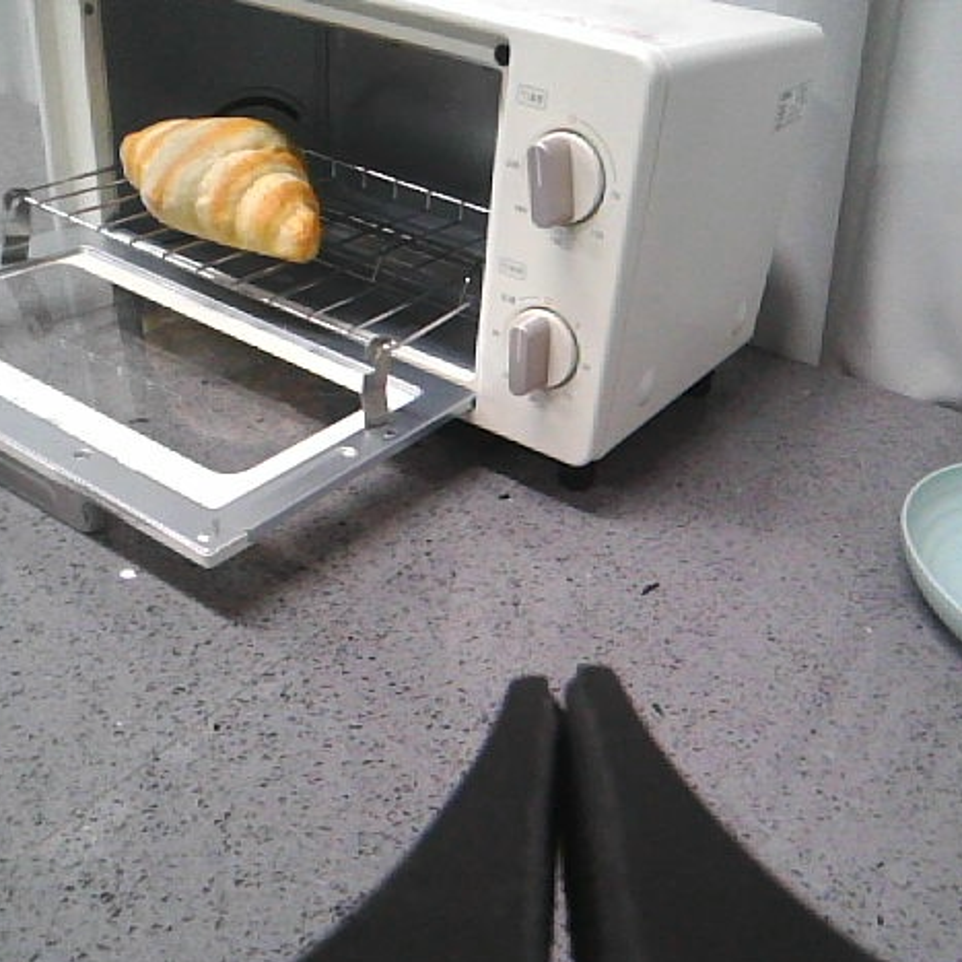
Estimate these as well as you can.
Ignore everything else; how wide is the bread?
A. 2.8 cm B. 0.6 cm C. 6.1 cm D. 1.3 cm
C.
